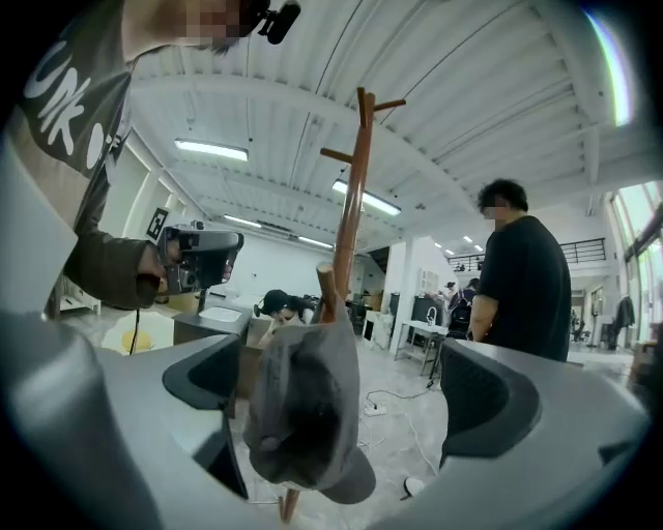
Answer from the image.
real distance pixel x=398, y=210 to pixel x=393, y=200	45 cm
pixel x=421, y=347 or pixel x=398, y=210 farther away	pixel x=421, y=347
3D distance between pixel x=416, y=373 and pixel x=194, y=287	312 cm
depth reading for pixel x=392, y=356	283 cm
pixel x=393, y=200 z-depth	261 cm
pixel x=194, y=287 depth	23 cm
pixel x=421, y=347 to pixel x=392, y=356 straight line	65 cm
